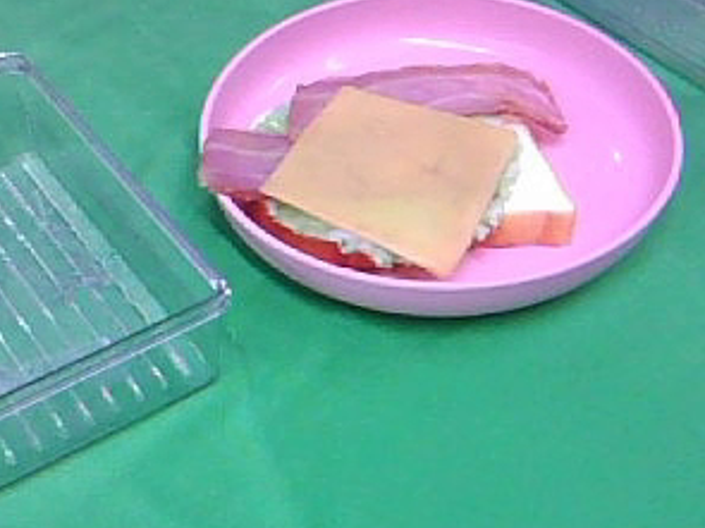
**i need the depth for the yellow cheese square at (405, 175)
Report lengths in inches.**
19.6 in

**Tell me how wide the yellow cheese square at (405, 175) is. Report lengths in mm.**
84 mm

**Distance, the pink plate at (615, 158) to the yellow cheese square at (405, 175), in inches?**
4.3 in

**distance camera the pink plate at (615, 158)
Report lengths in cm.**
53.8 cm

